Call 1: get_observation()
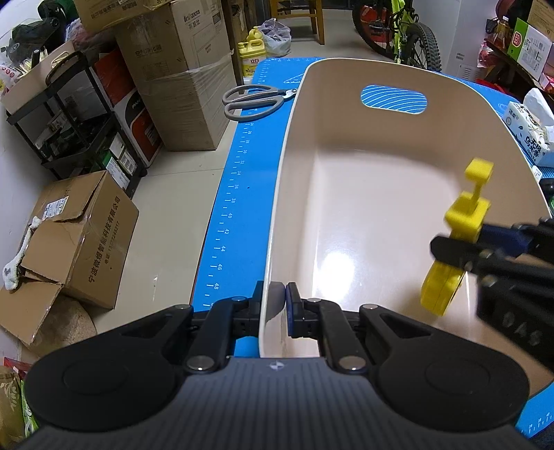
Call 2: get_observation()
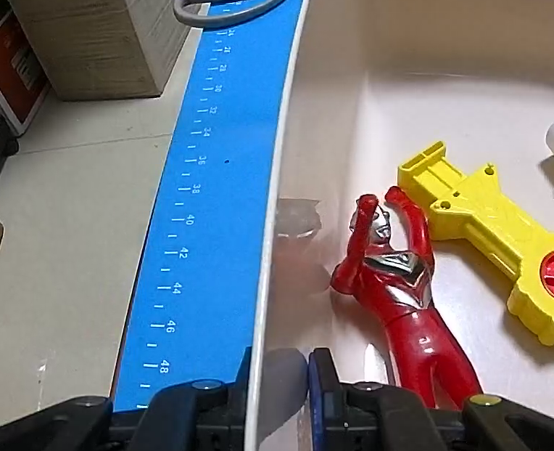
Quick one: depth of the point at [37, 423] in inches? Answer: Approx. 3.0 inches
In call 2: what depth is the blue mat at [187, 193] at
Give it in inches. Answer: Approx. 11.1 inches
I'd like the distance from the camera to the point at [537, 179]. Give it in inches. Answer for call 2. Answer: Approx. 10.2 inches
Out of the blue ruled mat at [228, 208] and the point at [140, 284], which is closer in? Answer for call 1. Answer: The blue ruled mat at [228, 208]
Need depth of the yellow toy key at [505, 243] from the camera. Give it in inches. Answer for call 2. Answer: Approx. 8.4 inches
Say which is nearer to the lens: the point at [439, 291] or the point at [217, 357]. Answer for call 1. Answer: The point at [217, 357]
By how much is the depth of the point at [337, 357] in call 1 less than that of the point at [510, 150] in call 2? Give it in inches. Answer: 8.3 inches
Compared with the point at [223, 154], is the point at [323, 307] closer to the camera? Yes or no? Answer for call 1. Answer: Yes
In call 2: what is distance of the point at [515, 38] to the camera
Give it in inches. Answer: Approx. 11.2 inches
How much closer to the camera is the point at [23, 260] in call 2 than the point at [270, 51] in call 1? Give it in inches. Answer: 20.4 inches
